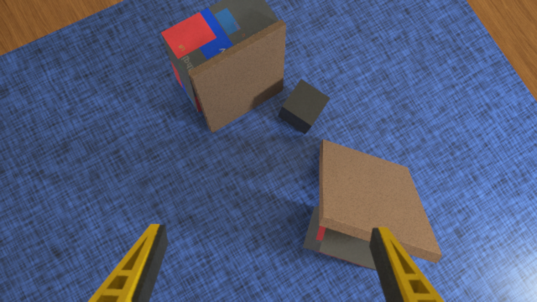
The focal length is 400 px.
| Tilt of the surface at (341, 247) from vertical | 90° |
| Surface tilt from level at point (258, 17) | 0° |
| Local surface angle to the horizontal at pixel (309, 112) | 0° |
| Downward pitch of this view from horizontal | 77° |
